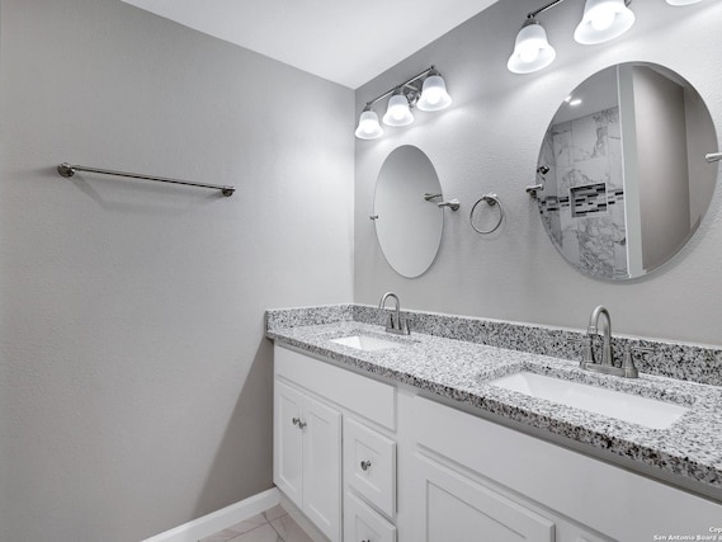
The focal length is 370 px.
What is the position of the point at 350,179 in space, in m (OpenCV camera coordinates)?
(-0.07, -0.58, 2.32)

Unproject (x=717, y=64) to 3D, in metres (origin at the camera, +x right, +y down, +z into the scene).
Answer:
(1.02, -0.59, 1.06)

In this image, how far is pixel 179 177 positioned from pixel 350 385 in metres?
1.21

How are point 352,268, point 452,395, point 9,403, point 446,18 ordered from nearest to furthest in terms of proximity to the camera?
point 452,395, point 9,403, point 446,18, point 352,268

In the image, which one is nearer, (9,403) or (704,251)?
(704,251)

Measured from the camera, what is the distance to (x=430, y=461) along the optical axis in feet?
3.59

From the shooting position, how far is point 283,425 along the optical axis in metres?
1.83

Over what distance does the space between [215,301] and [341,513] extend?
1077 millimetres

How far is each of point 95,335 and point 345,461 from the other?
1.12m

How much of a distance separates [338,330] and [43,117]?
152 cm

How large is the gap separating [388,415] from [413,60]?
5.79 feet

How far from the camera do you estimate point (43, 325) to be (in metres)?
1.37

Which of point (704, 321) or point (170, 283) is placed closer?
point (704, 321)

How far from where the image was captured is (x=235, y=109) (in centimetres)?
185

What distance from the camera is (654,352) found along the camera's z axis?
1.14 meters

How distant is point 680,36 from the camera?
1120 millimetres

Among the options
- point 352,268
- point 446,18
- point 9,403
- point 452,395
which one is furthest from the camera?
point 352,268

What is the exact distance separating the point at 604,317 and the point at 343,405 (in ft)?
3.16

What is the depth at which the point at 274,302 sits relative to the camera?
199 cm

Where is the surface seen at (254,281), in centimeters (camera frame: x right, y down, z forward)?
(-56, 5, 191)

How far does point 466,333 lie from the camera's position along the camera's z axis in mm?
1659

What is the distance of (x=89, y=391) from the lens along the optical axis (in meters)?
1.46

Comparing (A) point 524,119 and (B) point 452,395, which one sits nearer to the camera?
(B) point 452,395
